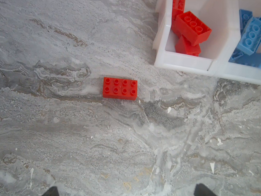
[request] side-to-side offset of the containers near (183, 61) from fingertips
Use cm. Positive means right.
[reply] 10.9
[request] How far should I advance the hand so its fingertips are level with the containers near (183, 61) (cm)?
[reply] 20.9
